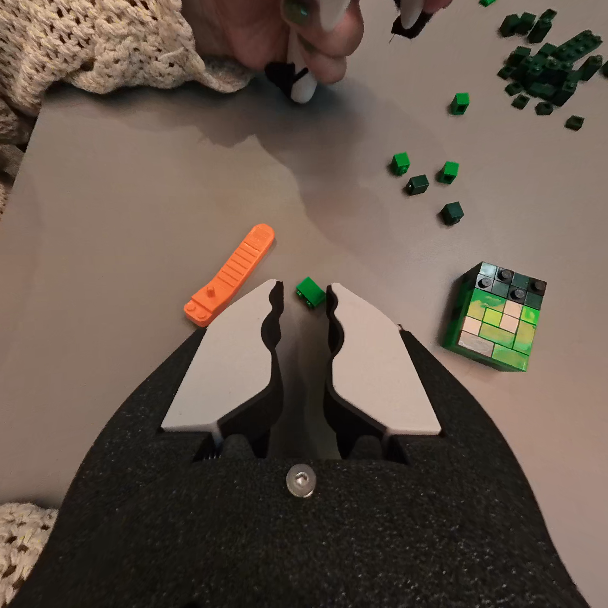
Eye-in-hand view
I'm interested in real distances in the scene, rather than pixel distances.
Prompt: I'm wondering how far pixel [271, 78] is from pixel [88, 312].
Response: 19.7 centimetres

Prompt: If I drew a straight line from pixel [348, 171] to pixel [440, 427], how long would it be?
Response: 16.5 centimetres

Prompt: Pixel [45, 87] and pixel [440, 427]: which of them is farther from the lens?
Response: pixel [45, 87]

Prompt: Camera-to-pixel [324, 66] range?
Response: 15.0 centimetres

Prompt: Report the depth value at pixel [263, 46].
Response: 16.0 centimetres

